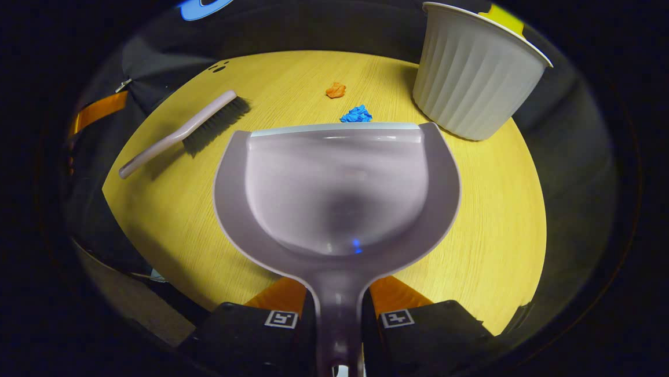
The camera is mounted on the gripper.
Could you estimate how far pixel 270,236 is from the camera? From where the picture was taken, pixel 270,236 is about 6.0 inches away.
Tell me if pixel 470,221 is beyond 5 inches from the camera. yes
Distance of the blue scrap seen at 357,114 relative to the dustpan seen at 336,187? The Euclidean distance from the dustpan seen at 336,187 to the blue scrap seen at 357,114 measures 6.1 inches.
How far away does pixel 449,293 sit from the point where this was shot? The z-distance from the camera to pixel 449,293 is 6.1 inches.
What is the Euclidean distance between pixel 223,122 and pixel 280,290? In the real scene, pixel 223,122 and pixel 280,290 are separated by 12.7 inches, point to point.
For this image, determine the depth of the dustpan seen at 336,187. The z-distance from the camera to the dustpan seen at 336,187 is 6.7 inches.
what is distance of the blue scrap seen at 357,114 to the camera The blue scrap seen at 357,114 appears at a camera distance of 10.1 inches.
